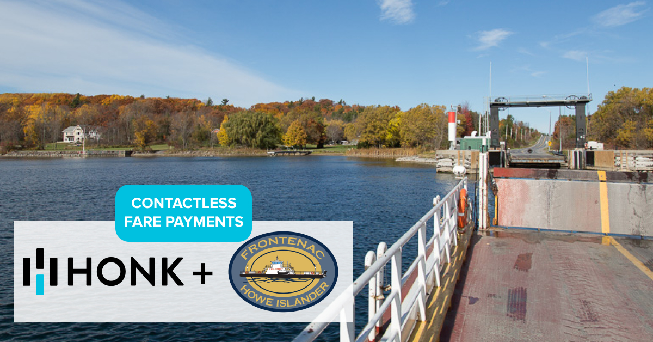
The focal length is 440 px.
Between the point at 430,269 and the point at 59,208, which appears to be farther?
the point at 59,208

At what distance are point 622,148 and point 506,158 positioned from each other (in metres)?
19.2

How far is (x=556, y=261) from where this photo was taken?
7320mm

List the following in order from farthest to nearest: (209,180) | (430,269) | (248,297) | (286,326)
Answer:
(209,180), (248,297), (286,326), (430,269)

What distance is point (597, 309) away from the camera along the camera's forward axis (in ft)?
17.2

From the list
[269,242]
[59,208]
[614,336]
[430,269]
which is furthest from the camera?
[59,208]

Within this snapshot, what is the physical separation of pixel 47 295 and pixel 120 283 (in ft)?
5.38

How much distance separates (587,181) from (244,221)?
49.8 ft

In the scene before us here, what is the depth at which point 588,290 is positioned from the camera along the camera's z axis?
19.4 ft

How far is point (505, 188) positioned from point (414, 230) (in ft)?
19.2

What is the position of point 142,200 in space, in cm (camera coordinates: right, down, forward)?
(-840, 136, 2027)

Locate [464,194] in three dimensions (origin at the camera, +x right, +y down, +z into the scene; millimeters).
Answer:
(2959, 494, 9469)

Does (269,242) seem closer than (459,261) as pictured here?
No

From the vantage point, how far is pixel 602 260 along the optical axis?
737cm

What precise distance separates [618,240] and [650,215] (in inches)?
33.8

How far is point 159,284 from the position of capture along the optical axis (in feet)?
39.4

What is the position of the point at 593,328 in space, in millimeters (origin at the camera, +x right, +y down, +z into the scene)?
(2828, 1669, 4695)

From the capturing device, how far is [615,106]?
6209 cm

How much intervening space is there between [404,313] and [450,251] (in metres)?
3.70

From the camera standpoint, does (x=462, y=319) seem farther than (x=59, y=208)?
No

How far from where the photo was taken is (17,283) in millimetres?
11539

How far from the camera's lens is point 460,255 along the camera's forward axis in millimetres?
7465

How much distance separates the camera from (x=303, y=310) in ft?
31.9
